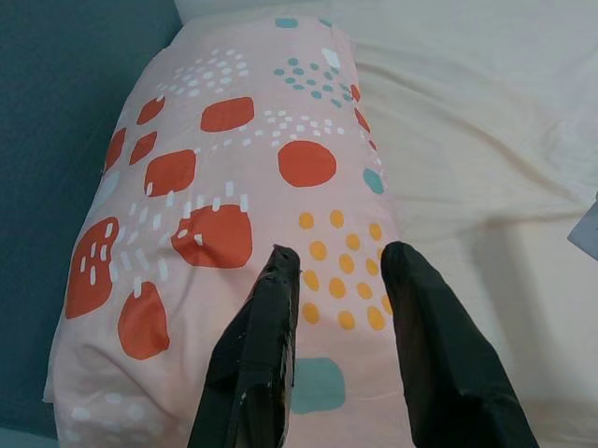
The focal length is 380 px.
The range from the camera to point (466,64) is 660 mm.
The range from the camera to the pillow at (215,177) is 342 mm.
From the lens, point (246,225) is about 307 mm away.
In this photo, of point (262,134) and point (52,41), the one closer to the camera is point (262,134).
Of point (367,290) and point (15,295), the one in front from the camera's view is point (367,290).
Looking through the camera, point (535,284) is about 406 mm away.
